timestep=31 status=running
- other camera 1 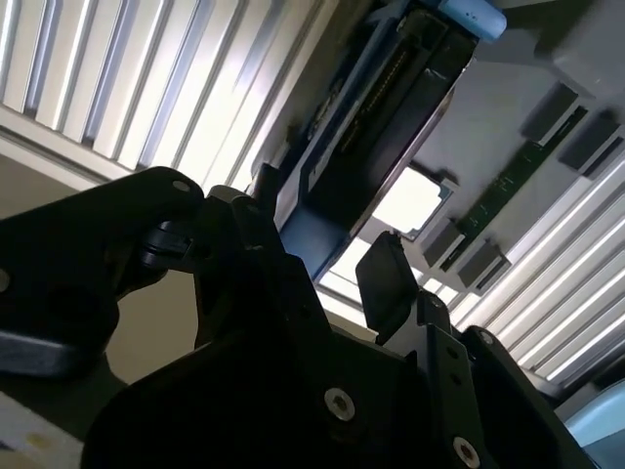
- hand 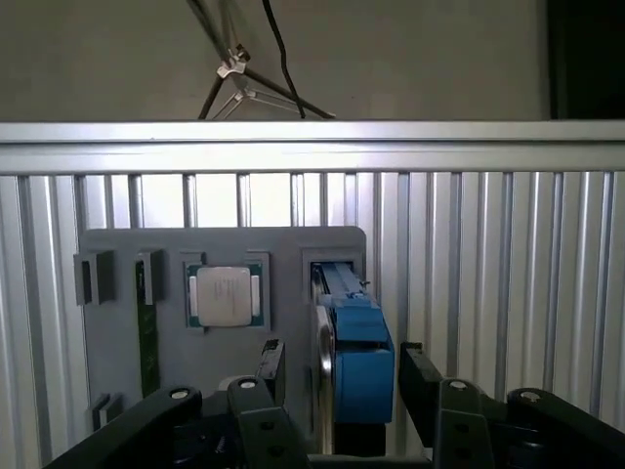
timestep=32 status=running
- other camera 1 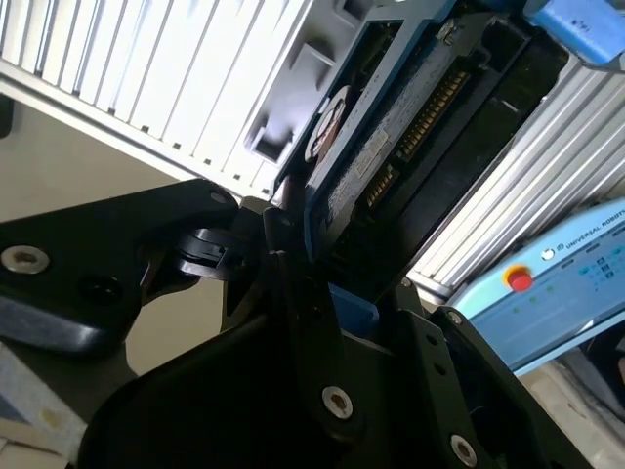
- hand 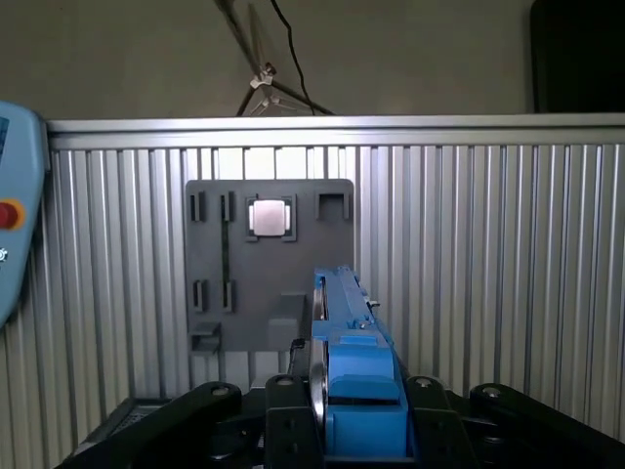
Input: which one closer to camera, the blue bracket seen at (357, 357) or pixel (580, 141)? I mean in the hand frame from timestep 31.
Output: the blue bracket seen at (357, 357)
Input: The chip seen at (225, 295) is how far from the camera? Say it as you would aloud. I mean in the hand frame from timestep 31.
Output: twenty-seven centimetres
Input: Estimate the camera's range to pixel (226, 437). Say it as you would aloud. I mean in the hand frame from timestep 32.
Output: eleven centimetres
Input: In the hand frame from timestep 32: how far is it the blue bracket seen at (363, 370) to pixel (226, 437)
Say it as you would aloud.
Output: four centimetres
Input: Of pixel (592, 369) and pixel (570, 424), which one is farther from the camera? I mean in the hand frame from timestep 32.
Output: pixel (592, 369)
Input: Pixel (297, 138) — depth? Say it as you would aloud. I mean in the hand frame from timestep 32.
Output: forty-eight centimetres
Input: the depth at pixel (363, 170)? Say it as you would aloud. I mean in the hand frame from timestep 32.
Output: forty-eight centimetres
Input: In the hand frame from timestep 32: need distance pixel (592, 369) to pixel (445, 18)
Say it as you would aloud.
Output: one hundred nineteen centimetres
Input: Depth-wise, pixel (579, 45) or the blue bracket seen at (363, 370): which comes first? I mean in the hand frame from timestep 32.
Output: the blue bracket seen at (363, 370)
